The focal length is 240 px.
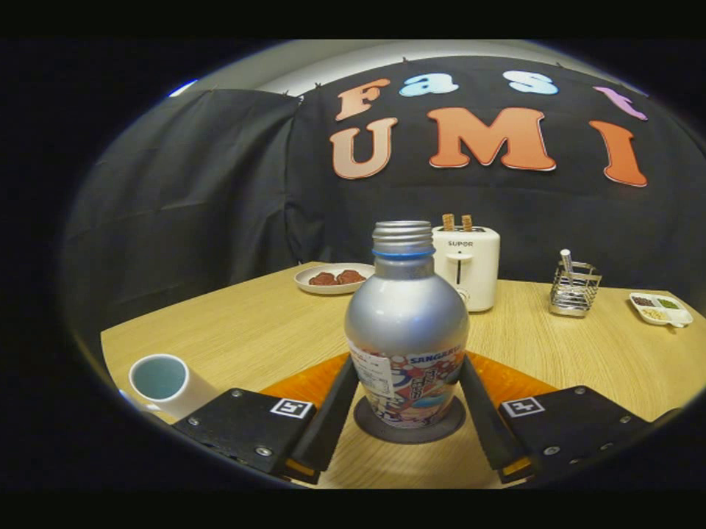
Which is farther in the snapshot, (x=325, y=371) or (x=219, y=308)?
(x=219, y=308)

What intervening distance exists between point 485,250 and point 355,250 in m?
0.577

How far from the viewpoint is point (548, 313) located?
0.314m

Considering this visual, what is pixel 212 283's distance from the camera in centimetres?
75.5

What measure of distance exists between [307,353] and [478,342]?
9.49 inches

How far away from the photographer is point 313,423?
0.073m

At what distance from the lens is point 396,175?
2.267 feet

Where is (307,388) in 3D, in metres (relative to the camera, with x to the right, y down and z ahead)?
(-0.026, 0.069, 0.104)

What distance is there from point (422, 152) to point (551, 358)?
670 mm

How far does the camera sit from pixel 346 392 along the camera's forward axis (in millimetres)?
112

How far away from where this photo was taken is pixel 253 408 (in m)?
0.073

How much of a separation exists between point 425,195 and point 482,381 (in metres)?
0.653

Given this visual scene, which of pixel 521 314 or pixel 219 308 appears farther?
pixel 219 308

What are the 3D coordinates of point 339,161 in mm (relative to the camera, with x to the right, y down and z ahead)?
(-66, -430, 807)

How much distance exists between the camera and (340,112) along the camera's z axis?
747 mm

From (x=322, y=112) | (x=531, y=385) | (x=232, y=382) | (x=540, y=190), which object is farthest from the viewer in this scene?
(x=322, y=112)

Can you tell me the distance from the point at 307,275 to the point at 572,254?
2.368ft

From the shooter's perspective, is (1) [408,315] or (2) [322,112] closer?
(1) [408,315]

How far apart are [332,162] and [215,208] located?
1.531ft

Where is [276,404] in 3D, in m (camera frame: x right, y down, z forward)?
(-0.035, 0.064, 0.079)

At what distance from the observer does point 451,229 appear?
0.395 m

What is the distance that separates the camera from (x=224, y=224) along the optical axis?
0.766 m

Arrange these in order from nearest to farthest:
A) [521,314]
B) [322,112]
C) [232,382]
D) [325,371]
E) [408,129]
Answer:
[325,371], [232,382], [521,314], [408,129], [322,112]
